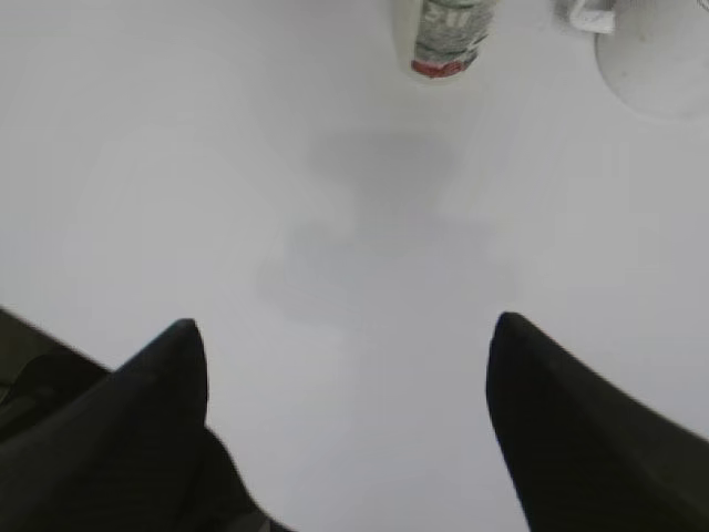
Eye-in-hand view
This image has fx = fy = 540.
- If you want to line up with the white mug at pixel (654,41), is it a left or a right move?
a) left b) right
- b) right
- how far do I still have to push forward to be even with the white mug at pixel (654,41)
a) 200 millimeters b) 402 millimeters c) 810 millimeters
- a) 200 millimeters
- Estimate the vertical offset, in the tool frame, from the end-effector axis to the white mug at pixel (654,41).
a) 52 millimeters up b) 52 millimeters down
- a) 52 millimeters up
